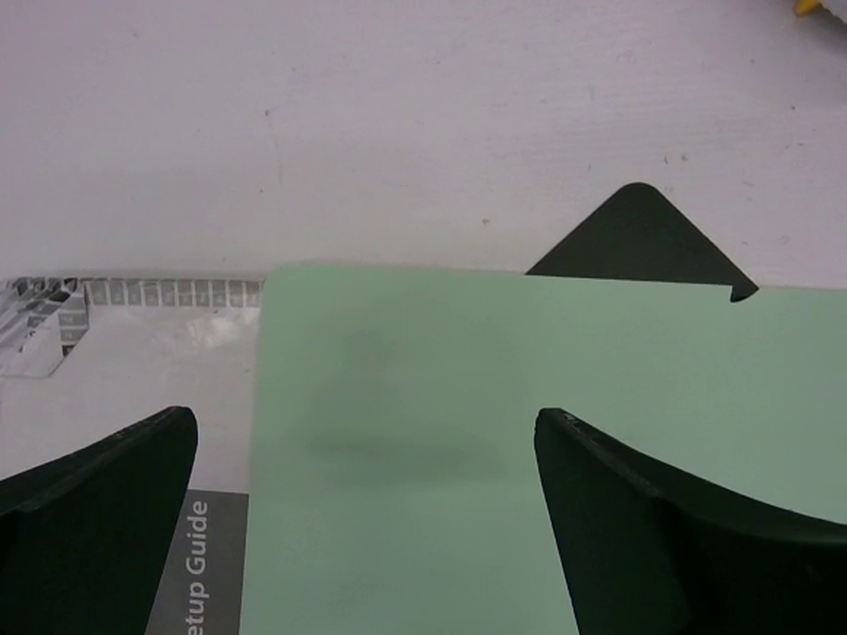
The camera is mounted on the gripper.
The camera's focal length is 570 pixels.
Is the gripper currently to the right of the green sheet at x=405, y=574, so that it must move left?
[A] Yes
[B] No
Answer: B
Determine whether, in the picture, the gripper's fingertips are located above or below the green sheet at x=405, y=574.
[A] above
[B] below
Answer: A
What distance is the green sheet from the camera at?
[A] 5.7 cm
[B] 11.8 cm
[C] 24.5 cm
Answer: C
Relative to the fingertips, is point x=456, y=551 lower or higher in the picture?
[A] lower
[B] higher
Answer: A
